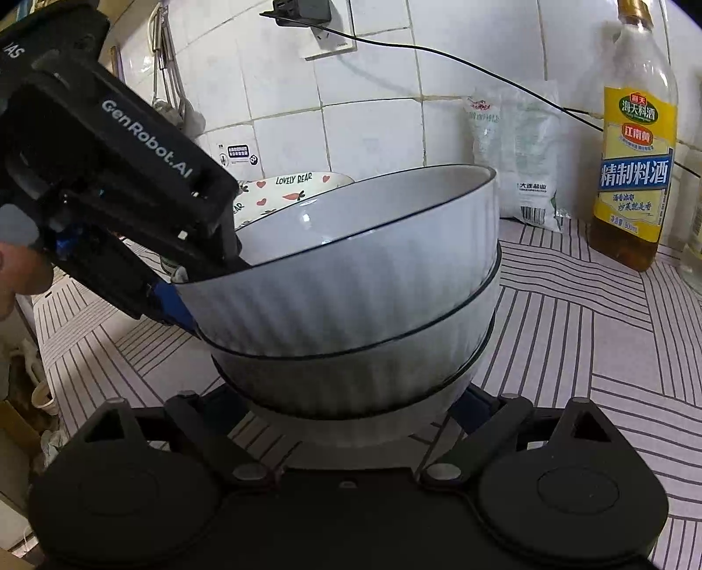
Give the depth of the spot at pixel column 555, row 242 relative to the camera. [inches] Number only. 10.4
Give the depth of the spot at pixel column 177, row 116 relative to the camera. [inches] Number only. 19.6
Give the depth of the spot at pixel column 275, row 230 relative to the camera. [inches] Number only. 5.9
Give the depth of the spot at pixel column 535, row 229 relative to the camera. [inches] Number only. 11.4
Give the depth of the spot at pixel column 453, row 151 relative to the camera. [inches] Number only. 13.6
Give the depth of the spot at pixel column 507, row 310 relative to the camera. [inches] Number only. 8.0
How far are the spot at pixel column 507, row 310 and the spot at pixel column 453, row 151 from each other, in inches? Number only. 9.3
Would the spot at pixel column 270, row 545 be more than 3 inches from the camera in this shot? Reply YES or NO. NO
